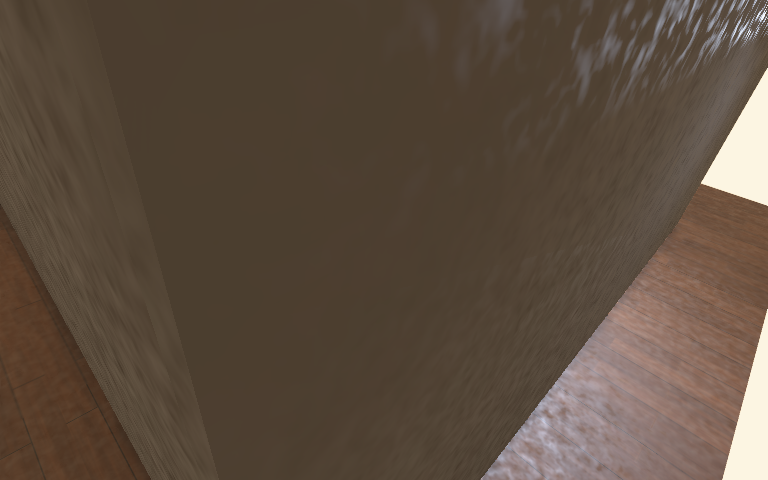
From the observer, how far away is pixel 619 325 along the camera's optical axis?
2560mm

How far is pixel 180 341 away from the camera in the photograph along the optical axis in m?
0.257

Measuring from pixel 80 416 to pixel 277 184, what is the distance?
6.990ft

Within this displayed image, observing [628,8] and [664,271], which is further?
[664,271]

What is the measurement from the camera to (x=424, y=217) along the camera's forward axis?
40.4cm

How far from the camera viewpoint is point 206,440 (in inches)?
12.79

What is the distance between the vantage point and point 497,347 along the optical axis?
871 mm

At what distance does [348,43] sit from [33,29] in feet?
0.570

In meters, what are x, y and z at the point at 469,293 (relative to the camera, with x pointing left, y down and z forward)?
(-0.122, 0.076, 0.595)

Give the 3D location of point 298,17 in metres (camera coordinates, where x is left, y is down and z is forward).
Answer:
(0.044, -0.115, 0.216)

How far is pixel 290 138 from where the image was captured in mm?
247

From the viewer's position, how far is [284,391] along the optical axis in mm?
365

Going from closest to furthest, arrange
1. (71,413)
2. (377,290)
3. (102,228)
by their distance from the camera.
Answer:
1. (102,228)
2. (377,290)
3. (71,413)

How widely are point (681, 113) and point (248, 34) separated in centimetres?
138.8

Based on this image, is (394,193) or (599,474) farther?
(599,474)

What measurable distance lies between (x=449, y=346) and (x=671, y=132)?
106.4 cm

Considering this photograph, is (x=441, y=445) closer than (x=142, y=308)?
No

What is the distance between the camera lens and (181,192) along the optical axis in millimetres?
213

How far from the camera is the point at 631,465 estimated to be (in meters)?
1.832

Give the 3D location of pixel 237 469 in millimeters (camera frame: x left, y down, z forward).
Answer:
(129, 202, 367)

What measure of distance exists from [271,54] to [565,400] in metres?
2.281

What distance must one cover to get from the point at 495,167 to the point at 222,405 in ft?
1.168

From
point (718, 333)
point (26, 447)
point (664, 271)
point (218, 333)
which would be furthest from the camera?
point (664, 271)
